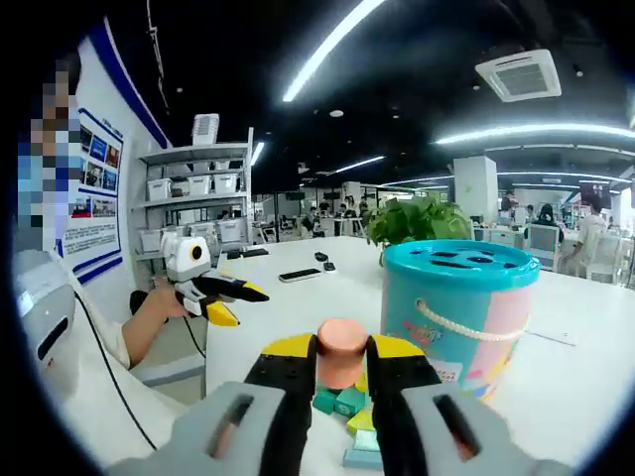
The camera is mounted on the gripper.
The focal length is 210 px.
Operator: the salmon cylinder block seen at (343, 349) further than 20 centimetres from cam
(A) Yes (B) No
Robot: (B) No
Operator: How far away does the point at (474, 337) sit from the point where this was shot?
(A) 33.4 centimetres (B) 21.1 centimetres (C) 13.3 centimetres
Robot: (C) 13.3 centimetres
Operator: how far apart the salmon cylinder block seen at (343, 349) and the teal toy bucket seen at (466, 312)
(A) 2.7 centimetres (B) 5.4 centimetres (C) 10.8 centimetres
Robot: (C) 10.8 centimetres
